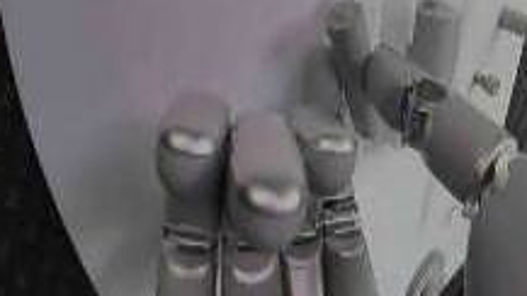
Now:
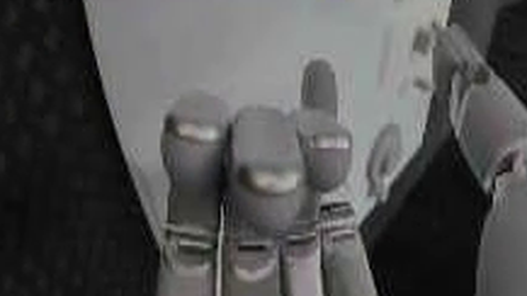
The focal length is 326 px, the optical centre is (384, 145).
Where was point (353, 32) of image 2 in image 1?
[389, 187]
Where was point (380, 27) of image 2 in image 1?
[421, 172]
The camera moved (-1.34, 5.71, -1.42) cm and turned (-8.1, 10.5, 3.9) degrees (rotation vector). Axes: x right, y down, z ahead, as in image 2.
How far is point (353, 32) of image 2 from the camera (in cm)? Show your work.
In image 1: (389, 187)
Lens distortion: too large to triangulate
Estimated depth ≈ 22.4 cm
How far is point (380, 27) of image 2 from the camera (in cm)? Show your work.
In image 1: (421, 172)
Lens distortion: too large to triangulate
Estimated depth ≈ 25.5 cm
